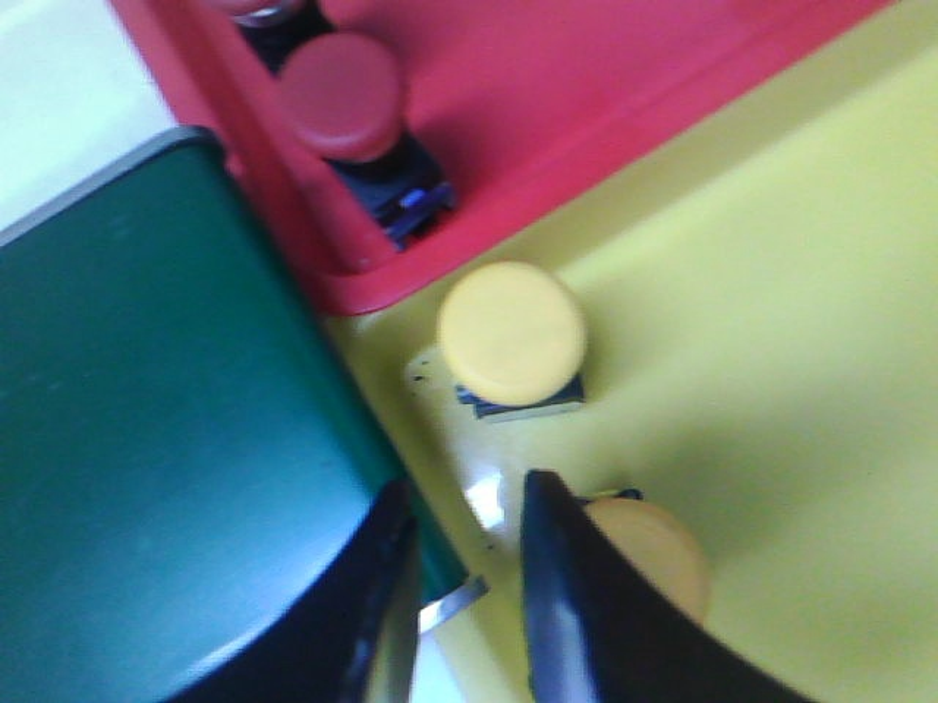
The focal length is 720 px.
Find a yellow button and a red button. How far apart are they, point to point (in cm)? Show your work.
Yellow button: pixel (509, 325), depth ≈ 18.6 cm
Red button: pixel (340, 81), depth ≈ 20.6 cm
Offset in the image plane ≈ 8.4 cm
Depth offset = 20.6 - 18.6 = 2.0 cm
Straight-line distance = √(offset in the image plane² + depth offset²) = √(8.4² + 2.0²) = 8.6 cm
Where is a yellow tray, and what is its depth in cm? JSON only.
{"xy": [751, 271], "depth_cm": 26.0}
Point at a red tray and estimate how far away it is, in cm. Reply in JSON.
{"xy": [538, 95], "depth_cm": 28.2}
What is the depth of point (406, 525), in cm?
9.6
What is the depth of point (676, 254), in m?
0.27
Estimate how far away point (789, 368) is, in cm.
25.2
